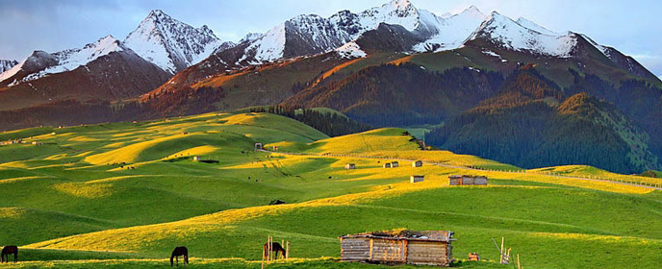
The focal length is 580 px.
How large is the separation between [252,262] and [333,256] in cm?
1159

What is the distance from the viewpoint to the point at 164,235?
188 feet

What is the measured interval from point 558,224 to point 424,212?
51.1 feet

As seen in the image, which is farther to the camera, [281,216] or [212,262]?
[281,216]

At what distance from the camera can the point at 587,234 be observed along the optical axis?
200 feet

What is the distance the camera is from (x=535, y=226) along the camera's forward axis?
2711 inches

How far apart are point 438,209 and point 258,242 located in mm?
32801

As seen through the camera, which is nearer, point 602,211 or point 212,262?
point 212,262

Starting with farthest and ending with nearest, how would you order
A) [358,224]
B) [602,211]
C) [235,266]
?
[602,211] → [358,224] → [235,266]

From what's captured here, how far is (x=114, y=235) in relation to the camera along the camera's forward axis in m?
60.2

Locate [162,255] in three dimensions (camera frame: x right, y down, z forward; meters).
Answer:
(-14.90, 10.66, 50.09)

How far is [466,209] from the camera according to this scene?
264ft

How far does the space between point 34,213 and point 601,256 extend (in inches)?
2680

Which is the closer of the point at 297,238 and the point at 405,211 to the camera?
the point at 297,238

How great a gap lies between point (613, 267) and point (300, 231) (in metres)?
31.0

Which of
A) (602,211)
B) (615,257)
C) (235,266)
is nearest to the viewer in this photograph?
(235,266)

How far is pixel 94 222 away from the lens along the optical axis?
252 feet

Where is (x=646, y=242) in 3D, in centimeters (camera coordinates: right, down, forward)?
(2975, 1028, 5619)

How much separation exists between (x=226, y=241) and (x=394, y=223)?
2117 cm

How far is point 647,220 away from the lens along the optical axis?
76.7 metres

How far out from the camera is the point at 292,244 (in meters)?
54.4

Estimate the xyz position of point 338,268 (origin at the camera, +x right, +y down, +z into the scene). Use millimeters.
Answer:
(483, 9281, 39809)

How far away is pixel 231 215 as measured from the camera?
242 ft
